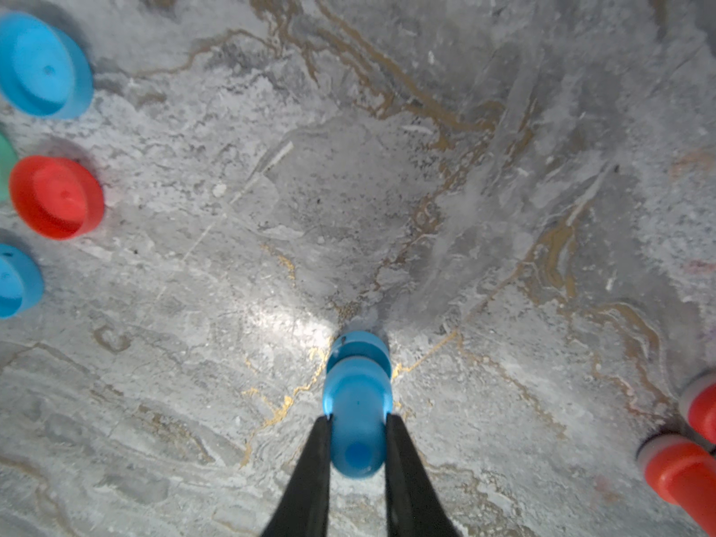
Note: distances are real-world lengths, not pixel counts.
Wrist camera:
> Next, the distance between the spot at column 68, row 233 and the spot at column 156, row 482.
11.6 cm
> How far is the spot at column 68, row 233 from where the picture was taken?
10.9 cm
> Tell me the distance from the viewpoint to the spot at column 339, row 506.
15.2 cm
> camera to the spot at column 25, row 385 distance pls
13.4 cm
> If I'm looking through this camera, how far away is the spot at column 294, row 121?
10.0 cm
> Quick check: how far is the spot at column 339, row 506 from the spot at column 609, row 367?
13.7 cm
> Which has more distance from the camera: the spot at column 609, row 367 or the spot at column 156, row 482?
the spot at column 156, row 482
